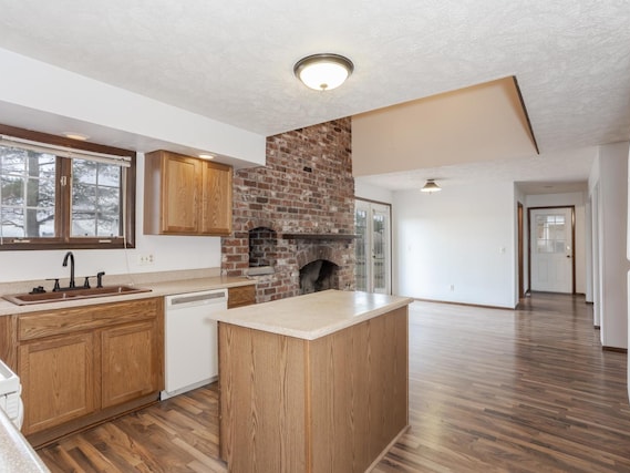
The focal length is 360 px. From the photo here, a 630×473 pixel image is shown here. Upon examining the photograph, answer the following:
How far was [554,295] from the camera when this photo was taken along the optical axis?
8.30 meters

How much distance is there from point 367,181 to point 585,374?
13.5ft

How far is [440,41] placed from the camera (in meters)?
1.96

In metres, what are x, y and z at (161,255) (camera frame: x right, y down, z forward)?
(-1.46, 0.18, 3.38)

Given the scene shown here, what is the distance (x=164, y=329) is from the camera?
2.82m

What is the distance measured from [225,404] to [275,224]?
2.57 metres

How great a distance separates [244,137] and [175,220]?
105cm

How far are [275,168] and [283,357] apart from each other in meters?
2.94

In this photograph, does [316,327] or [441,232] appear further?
[441,232]

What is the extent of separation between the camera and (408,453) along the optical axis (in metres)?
2.23

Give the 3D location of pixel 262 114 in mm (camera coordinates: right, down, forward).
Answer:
(-448, -1041, 3077)

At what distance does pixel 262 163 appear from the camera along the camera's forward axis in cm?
374

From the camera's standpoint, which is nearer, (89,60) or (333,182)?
(89,60)

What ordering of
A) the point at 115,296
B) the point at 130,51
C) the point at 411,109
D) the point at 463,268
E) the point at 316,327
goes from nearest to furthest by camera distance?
the point at 316,327, the point at 130,51, the point at 115,296, the point at 411,109, the point at 463,268

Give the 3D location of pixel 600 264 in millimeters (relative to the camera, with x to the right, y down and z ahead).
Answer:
(3421, 332, 4498)

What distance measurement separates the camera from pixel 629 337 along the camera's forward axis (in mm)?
1318

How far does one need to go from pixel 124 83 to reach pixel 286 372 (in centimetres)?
220

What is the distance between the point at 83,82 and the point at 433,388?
141 inches

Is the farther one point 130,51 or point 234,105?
point 234,105

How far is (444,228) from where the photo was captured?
7.45 metres

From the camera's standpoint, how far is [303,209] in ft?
15.6

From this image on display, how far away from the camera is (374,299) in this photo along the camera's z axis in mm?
2431

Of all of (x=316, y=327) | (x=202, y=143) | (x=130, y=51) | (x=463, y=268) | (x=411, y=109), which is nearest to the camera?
(x=316, y=327)
